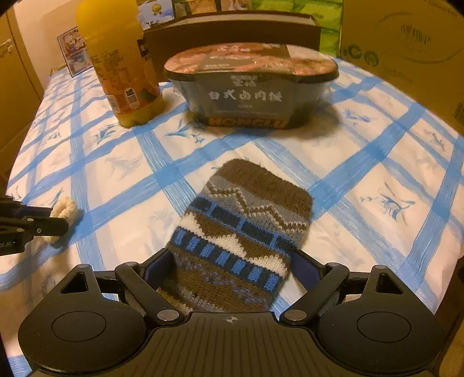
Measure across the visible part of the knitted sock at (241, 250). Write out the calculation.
Physical size ≈ 8.8 cm
Edge pixels: (181, 218), (287, 275)
Size in pixels = √((287 - 181)² + (275 - 218)²) = 120 px
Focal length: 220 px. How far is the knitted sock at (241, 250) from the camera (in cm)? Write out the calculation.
Distance from the camera = focal length · physical size / size in pixels = 220 · 8.8 / 120 = 16.1 cm
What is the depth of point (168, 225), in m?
0.19
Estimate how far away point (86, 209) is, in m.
0.21
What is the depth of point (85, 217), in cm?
20.1
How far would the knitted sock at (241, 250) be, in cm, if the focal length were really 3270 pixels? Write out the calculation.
Distance from the camera = focal length · physical size / size in pixels = 3270 · 8.8 / 120 = 239.8 cm
